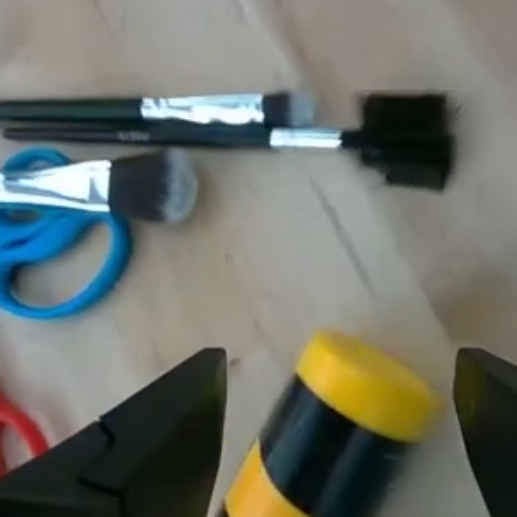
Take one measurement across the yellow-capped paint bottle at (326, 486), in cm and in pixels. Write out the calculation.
Physical size ≈ 3.2 cm
Opposite edges: (252, 447), (376, 513)
Apparent size = √((376 - 252)² + (513 - 447)²) = 140 px
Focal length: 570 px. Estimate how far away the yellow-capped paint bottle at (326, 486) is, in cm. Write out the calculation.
Distance from the camera = focal length · physical size / apparent size = 570 · 3.2 / 140 = 13.0 cm
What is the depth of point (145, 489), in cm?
6.4
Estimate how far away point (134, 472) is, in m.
0.062
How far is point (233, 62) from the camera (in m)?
0.170
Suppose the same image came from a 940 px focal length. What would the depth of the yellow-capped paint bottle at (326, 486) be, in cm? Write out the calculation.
Distance from the camera = focal length · physical size / apparent size = 940 · 3.2 / 140 = 21.5 cm
